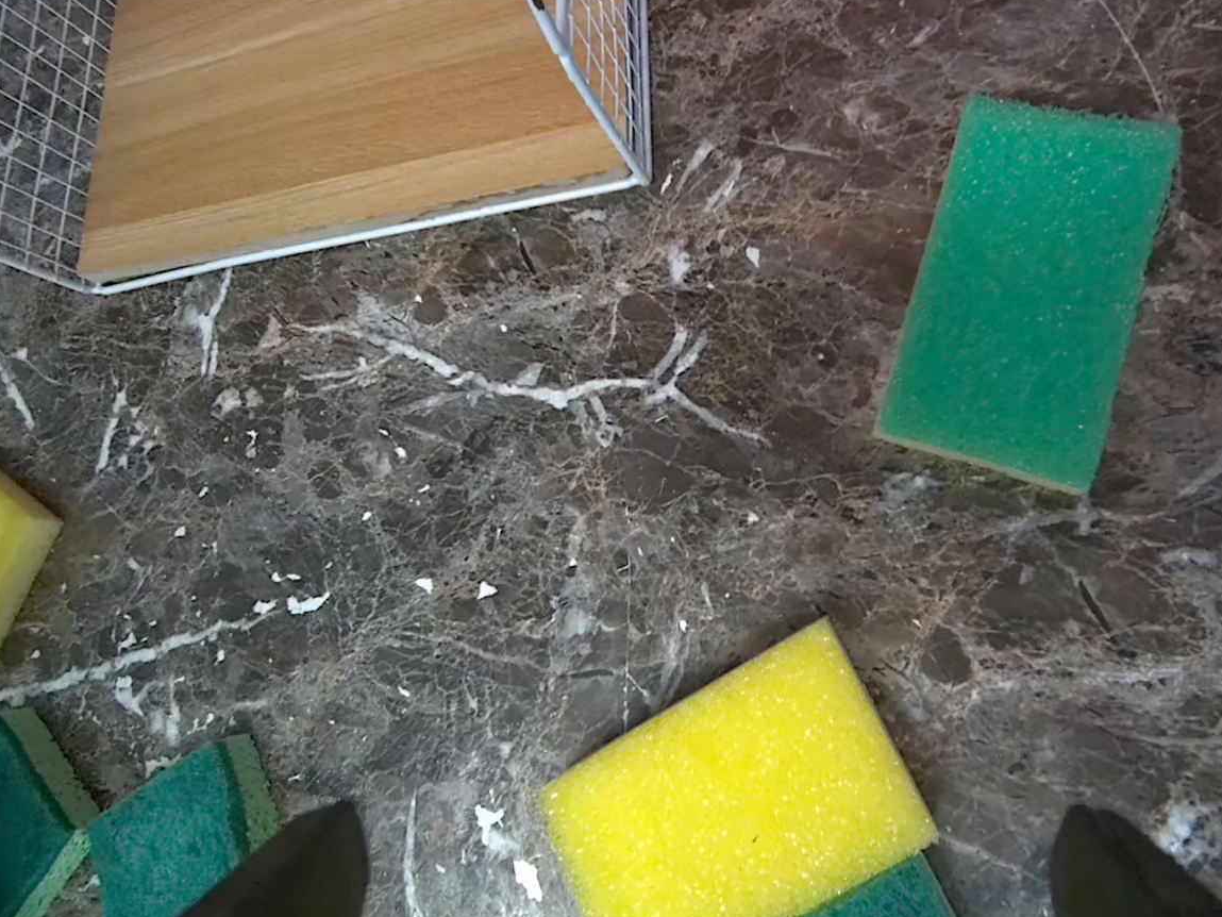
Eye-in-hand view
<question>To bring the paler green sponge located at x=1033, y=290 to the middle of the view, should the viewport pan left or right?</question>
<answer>right</answer>
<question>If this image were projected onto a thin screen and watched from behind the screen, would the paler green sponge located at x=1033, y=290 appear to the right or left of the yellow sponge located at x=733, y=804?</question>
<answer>left</answer>
